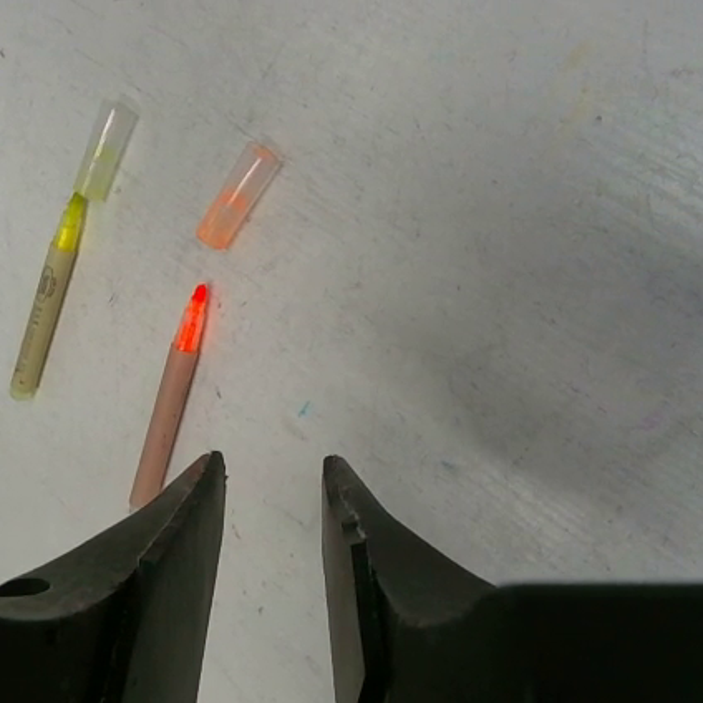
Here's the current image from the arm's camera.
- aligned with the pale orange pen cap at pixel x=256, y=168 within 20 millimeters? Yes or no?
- Yes
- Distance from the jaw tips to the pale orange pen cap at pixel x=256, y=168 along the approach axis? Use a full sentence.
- The approach depth from the fingertips to the pale orange pen cap at pixel x=256, y=168 is about 4.8 inches.
